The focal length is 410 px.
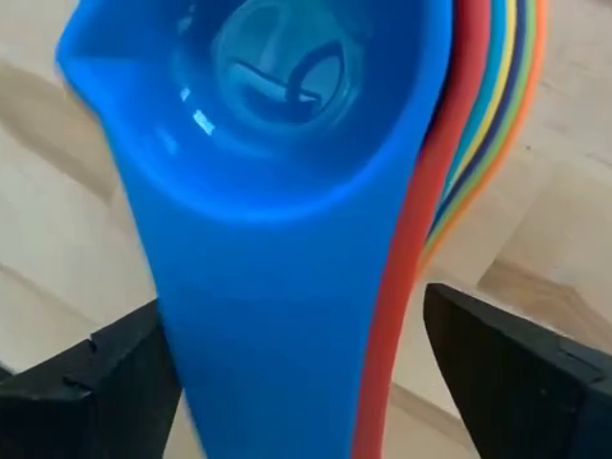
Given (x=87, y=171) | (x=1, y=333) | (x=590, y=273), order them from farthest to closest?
(x=1, y=333) → (x=87, y=171) → (x=590, y=273)

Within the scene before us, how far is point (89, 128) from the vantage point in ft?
0.474

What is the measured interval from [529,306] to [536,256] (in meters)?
0.016

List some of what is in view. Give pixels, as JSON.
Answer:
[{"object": "blue top cup", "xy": [268, 103]}]

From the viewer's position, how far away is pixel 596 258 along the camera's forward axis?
0.127 m

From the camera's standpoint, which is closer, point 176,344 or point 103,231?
point 176,344

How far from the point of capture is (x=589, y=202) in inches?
4.86

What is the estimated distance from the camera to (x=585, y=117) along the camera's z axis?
0.388 ft

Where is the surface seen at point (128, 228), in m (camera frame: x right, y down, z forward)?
(-0.068, 0.000, 0.152)

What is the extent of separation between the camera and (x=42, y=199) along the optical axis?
0.511 ft

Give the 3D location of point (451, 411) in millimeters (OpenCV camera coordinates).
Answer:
(51, 64, 148)

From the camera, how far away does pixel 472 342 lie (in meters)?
0.087

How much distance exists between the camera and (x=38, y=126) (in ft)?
0.486

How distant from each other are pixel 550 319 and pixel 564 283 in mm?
12

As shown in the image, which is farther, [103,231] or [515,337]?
[103,231]

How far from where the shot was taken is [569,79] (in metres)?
0.117

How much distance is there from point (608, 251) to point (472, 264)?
0.037 metres

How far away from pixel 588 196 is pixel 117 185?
0.152 m
